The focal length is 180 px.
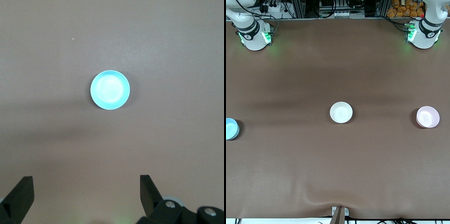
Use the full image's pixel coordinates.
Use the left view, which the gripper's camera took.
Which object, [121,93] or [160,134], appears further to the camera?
[160,134]

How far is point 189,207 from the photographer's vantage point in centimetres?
70.9

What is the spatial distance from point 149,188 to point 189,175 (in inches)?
25.12

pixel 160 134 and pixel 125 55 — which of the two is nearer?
pixel 125 55

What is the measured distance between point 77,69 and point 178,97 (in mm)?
347

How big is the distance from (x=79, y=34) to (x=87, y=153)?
1.311ft

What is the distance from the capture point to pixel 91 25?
55.4 cm

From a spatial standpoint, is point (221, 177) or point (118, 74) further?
point (221, 177)

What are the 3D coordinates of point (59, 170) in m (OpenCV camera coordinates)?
(-0.192, 0.211, 0.643)

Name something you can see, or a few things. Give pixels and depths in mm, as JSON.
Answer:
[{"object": "white bowl", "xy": [110, 90], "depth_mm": 593}]

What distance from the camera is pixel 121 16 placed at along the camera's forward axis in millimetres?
556

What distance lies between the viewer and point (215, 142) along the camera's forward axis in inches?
26.00

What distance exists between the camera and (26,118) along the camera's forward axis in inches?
23.52

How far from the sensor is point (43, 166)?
637mm

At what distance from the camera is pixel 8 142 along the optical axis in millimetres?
610

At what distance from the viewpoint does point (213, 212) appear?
9.7 centimetres

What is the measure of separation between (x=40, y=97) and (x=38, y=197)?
0.380m

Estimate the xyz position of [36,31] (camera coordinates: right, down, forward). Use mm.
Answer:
(-234, -252, 545)
